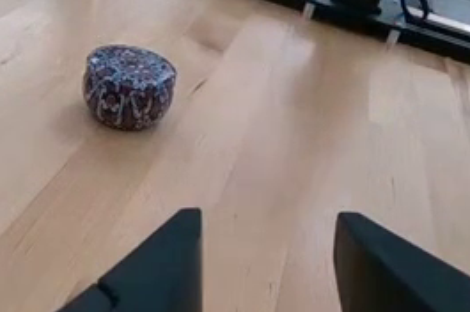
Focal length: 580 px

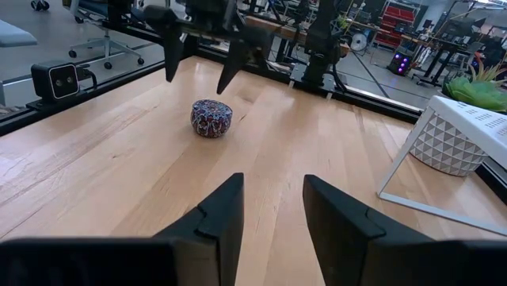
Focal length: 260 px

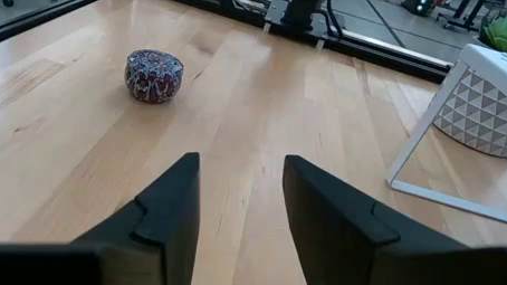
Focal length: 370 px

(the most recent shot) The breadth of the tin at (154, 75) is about 2.3 inches.
